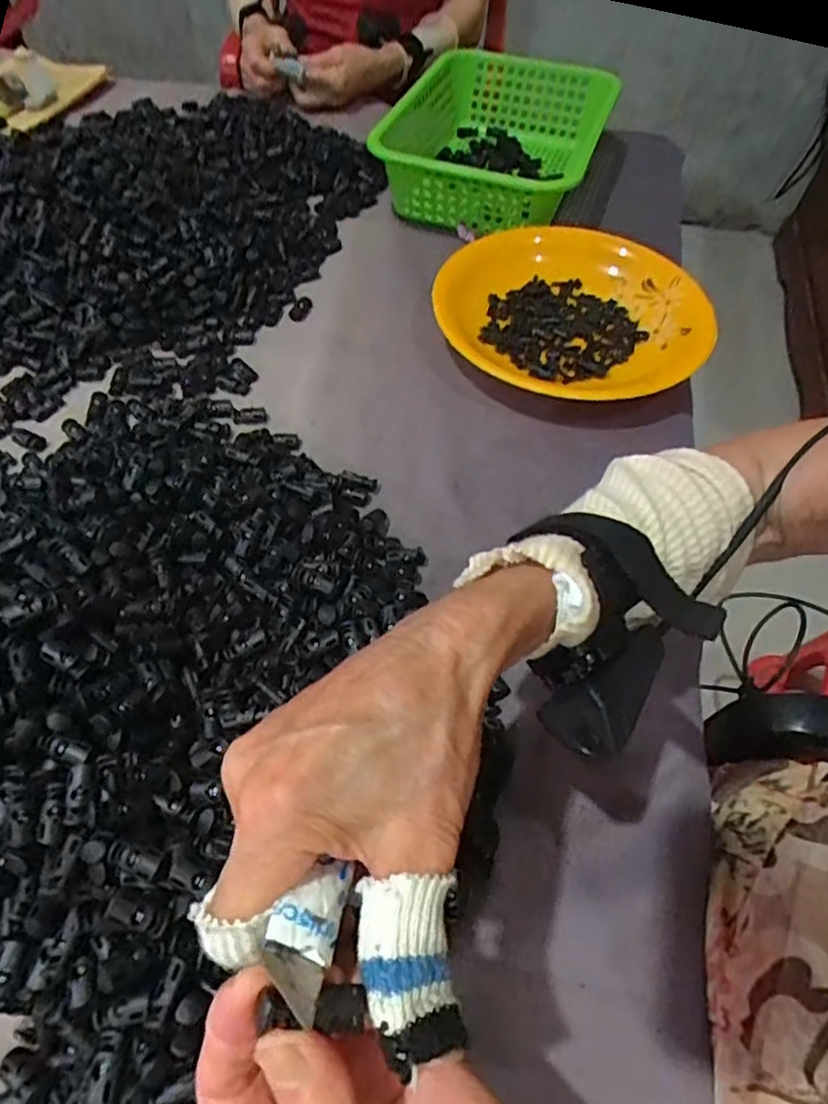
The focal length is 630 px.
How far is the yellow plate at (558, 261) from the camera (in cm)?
56.7
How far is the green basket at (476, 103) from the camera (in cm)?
70.2
